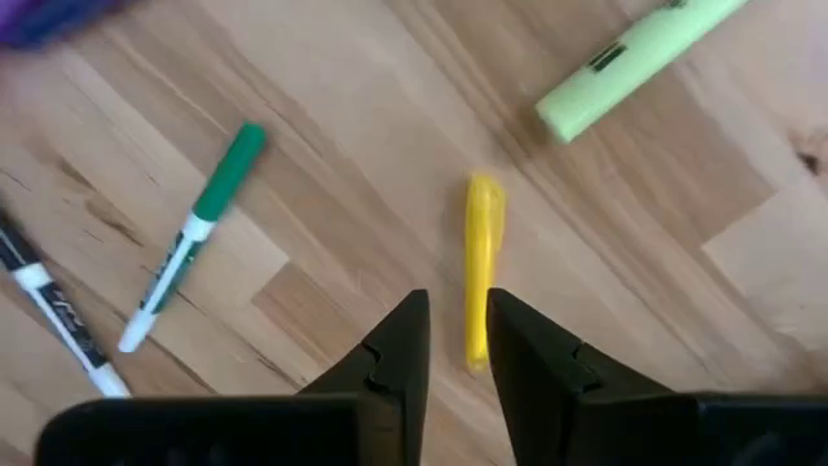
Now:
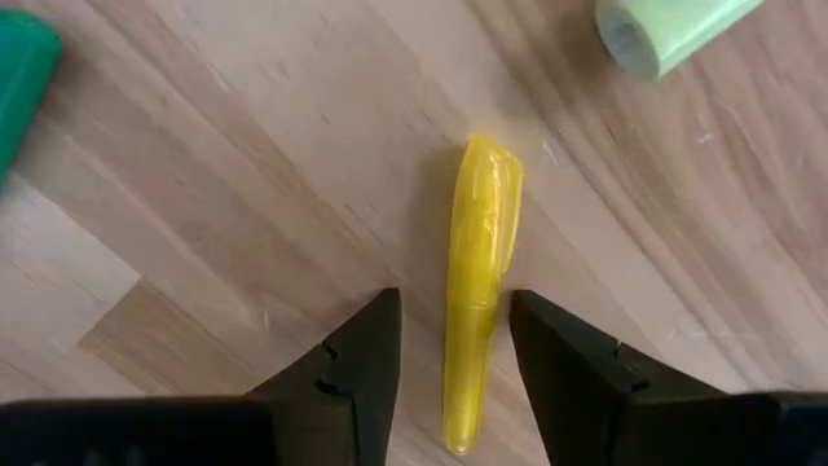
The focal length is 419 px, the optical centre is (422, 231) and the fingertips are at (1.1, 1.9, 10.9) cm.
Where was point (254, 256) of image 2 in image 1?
[354, 247]
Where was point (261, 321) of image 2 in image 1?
[356, 286]
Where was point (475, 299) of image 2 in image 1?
[481, 269]
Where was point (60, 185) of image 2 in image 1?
[251, 207]
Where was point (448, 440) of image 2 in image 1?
[468, 360]
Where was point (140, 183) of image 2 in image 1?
[294, 205]
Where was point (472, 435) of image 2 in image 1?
[480, 353]
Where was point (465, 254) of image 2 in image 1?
[473, 240]
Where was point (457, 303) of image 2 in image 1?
[471, 271]
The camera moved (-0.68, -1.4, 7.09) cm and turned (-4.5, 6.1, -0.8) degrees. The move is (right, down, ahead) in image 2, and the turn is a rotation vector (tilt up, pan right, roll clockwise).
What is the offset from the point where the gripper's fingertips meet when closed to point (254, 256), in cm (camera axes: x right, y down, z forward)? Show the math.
Match in image 1: (354, 247)
Lens distortion: small
Without the rotation = (354, 247) rotated by (4.5, -6.1, 0.8) degrees = (307, 213)
Disparity in x = 307 - 254 = 53 px
Pixels from centre = 307 - 422 = -115 px
Depth = (focal length · move right - pixels from centre · move ahead) / disparity = (419 · (-0.68) - (-115) · 7.09) / 53 = (-284.92 - (-815.35)) / 53 = 530.43 / 53 = 10.0 cm
Right of the camera = (x - centre x) · depth / focal length = (254 - 422) · 10.0 / 419 = -4.0 cm
Down from the camera = (y - centre y) · depth / focal length = (256 - 231) · 10.0 / 419 = 0.6 cm
From the fingertips = (right, down, depth) - fingertips = (-4.0, 0.6, 10.0) - (1.1, 1.9, 10.9) = (-5.1, -1.3, -0.9) cm
Between the fingers? no
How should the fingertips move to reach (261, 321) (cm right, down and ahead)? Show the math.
Match in image 1: (356, 286)
Lens distortion: small
Without the rotation = (356, 286) rotated by (4.5, -6.1, 0.8) degrees = (309, 252)
Disparity in y = 252 - 321 = -69 px
Pixels from centre = 252 - 231 = 21 px
Depth = (focal length · move down - pixels from centre · move ahead) / disparity = (419 · (-1.4) - 21 · 7.09) / (-69) = (-586.6 - 148.89) / (-69) = -735.49 / (-69) = 10.7 cm
Right of the camera = (x - centre x) · depth / focal length = (261 - 422) · 10.7 / 419 = -4.1 cm
Down from the camera = (y - centre y) · depth / focal length = (321 - 231) · 10.7 / 419 = 2.3 cm
From the fingertips = (right, down, depth) - fingertips = (-4.1, 2.3, 10.7) - (1.1, 1.9, 10.9) = (-5.2, 0.4, -0.2) cm
Between the fingers? no
